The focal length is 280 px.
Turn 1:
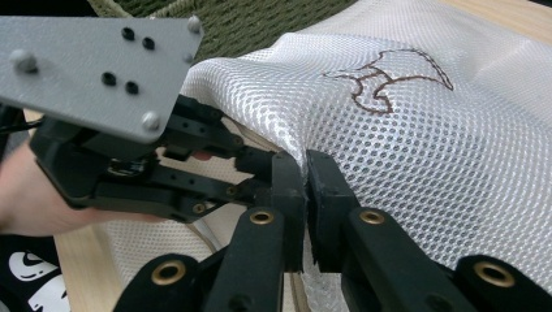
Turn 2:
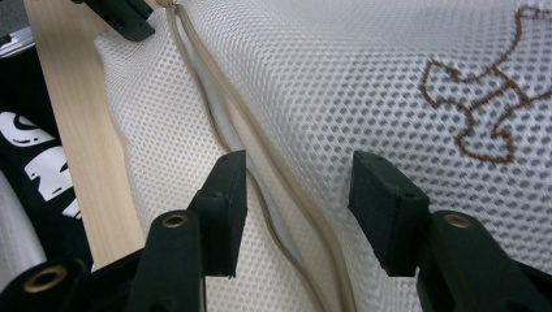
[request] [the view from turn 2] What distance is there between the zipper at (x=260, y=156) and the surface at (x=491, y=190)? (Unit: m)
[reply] The distance is about 0.107 m.
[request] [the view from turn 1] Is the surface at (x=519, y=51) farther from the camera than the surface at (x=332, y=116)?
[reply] yes
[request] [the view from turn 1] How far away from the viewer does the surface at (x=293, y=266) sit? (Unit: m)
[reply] Its depth is about 0.080 m.
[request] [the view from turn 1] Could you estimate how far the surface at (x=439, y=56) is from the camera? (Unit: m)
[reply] The camera is 0.301 m from the surface at (x=439, y=56).
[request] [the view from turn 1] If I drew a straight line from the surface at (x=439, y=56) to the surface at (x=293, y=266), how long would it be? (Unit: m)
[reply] Looks like 0.310 m.
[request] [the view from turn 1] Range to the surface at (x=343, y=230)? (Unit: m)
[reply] It's about 0.074 m away.
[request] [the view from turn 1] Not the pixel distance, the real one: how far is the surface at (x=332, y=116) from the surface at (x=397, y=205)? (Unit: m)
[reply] I'd say 0.060 m.
